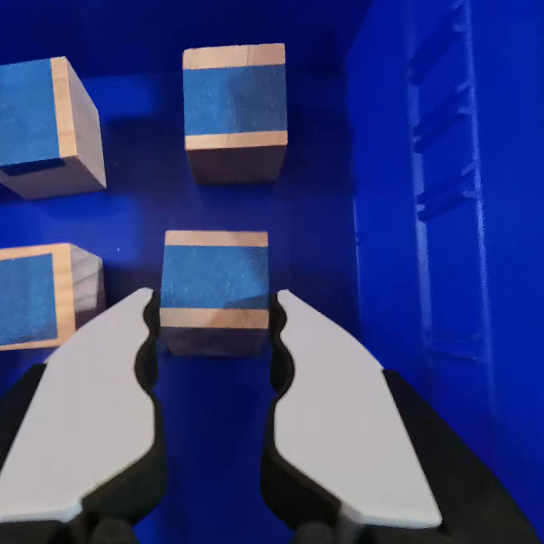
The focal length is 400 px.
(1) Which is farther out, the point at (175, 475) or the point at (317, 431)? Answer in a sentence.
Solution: Ranking the point at (175, 475) and the point at (317, 431) by depth, the farther comes out as the point at (175, 475).
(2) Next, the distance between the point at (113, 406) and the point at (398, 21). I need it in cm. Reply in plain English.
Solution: Straight-line distance, the point at (113, 406) to the point at (398, 21): 16.2 cm.
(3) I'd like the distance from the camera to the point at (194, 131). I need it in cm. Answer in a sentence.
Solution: From where the picture was taken, the point at (194, 131) is about 15.3 cm away.
